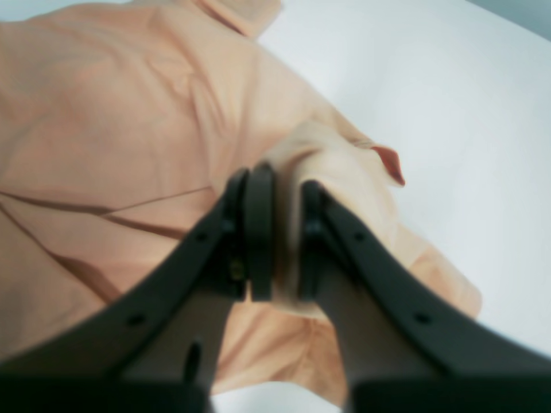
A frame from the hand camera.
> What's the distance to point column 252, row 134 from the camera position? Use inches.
11.7 inches
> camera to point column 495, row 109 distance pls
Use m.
0.355 metres
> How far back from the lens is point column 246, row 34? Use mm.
332 millimetres
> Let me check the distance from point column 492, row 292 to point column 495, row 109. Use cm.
20.9 centimetres
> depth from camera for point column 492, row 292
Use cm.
29.0 centimetres
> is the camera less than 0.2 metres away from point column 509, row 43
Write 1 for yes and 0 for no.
0
